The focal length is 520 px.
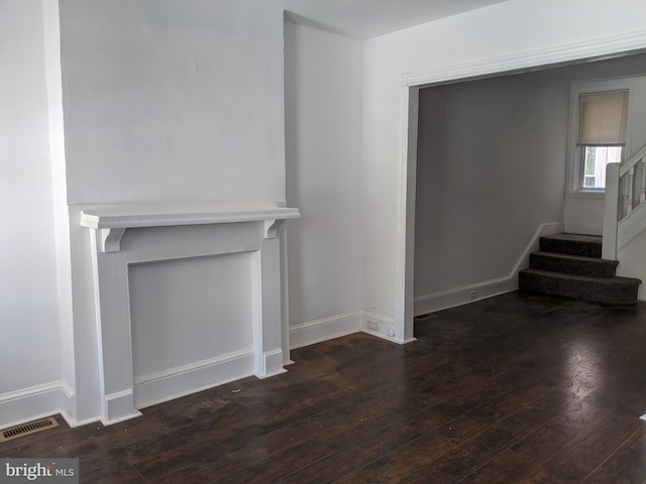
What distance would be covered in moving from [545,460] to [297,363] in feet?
5.92

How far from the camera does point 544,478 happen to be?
237 centimetres

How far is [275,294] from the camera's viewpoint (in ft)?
11.8

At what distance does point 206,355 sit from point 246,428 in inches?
27.1

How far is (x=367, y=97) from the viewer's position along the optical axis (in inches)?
170

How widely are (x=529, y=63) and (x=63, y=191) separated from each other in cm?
286

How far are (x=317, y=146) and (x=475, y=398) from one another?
7.13ft

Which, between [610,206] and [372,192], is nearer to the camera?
[372,192]

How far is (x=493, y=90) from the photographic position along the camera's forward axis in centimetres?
554

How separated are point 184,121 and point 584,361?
3.33 m

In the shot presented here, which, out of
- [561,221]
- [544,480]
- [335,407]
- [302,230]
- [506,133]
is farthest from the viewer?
[561,221]

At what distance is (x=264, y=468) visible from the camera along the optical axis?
245 cm

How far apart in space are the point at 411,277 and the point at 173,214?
219 centimetres

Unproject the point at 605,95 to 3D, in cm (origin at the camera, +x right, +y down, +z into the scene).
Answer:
(365, -190, 667)

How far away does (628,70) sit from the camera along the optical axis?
5898 millimetres

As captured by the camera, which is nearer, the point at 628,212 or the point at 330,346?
the point at 330,346

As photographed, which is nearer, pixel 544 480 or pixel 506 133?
pixel 544 480

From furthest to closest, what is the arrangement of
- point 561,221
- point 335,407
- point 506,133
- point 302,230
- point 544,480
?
1. point 561,221
2. point 506,133
3. point 302,230
4. point 335,407
5. point 544,480

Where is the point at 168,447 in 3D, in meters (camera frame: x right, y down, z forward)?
(-0.79, 1.05, 2.63)

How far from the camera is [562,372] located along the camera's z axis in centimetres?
365

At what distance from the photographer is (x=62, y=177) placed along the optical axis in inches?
109

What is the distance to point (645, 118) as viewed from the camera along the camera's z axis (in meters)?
6.26

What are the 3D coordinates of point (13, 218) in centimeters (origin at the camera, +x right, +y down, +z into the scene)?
(-167, -13, 278)
